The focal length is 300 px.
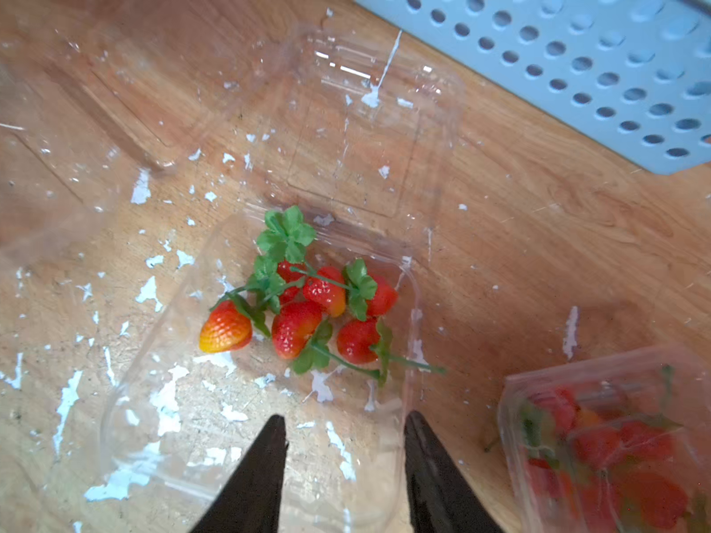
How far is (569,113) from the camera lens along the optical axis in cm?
18.3

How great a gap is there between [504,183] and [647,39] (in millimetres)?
79

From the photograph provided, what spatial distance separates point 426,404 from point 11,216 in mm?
241

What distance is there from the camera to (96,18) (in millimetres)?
169

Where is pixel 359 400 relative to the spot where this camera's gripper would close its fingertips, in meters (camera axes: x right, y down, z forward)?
(0.004, 0.018, 0.066)

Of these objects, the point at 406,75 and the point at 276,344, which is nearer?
the point at 276,344

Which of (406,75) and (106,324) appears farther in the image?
(406,75)

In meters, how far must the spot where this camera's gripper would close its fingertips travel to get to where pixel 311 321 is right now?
0.061

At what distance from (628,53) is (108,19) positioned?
27.8 centimetres

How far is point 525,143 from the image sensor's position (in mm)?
189

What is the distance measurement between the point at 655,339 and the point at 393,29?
238 mm

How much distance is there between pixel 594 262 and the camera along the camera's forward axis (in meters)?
0.185

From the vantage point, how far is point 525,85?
0.179 meters

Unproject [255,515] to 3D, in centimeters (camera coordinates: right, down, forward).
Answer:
(-2.2, 5.1, 6.5)

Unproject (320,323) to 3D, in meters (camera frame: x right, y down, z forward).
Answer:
(-0.018, 0.027, 0.153)

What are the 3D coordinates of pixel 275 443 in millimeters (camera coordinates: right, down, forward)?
(-22, 45, 82)

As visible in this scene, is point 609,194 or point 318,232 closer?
point 318,232

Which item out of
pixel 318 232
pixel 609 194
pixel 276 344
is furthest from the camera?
pixel 609 194

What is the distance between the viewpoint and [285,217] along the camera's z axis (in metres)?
0.153

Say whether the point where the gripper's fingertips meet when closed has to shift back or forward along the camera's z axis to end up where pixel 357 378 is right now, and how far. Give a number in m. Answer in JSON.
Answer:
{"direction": "forward", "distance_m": 0.067}

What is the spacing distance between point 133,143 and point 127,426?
14.1 cm

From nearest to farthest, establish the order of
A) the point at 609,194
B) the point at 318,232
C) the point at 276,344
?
the point at 276,344
the point at 318,232
the point at 609,194

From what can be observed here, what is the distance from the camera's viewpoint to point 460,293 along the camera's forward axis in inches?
6.85

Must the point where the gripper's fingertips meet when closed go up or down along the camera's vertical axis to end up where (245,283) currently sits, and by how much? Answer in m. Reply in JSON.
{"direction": "up", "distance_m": 0.040}

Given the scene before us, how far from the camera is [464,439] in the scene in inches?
6.51

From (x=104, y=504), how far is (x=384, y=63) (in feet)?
0.885

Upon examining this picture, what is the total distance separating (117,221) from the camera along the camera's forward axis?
0.159 meters
